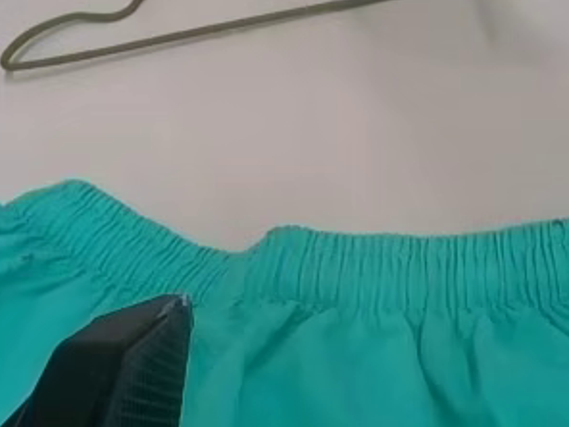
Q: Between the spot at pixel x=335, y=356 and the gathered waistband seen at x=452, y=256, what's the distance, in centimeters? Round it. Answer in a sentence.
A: The spot at pixel x=335, y=356 and the gathered waistband seen at x=452, y=256 sit about 5 centimeters from each other.
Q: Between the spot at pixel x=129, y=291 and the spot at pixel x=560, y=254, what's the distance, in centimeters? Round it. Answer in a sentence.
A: The spot at pixel x=129, y=291 and the spot at pixel x=560, y=254 sit about 13 centimeters from each other.
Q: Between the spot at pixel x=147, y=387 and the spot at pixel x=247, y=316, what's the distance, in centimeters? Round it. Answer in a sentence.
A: The spot at pixel x=147, y=387 and the spot at pixel x=247, y=316 sit about 14 centimeters from each other.
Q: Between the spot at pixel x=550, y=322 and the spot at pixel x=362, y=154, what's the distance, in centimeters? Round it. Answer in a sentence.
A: The spot at pixel x=550, y=322 and the spot at pixel x=362, y=154 sit about 12 centimeters from each other.
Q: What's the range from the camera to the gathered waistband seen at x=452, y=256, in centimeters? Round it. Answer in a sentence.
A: The camera sees the gathered waistband seen at x=452, y=256 at a depth of 22 centimeters.
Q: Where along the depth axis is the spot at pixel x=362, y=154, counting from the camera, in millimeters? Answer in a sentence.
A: Looking through the camera, the spot at pixel x=362, y=154 is about 296 millimeters away.
